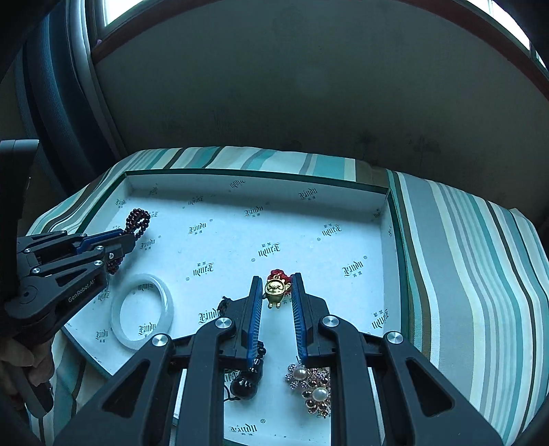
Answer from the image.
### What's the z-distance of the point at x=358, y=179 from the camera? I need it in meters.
0.257 m

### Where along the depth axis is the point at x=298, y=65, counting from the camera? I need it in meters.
0.360 m

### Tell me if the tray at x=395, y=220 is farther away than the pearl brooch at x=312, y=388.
Yes

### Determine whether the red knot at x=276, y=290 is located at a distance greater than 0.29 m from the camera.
No

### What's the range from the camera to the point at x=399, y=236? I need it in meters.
0.137 m

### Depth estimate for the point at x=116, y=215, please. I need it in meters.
0.218 m

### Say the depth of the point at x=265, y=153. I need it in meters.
0.295 m

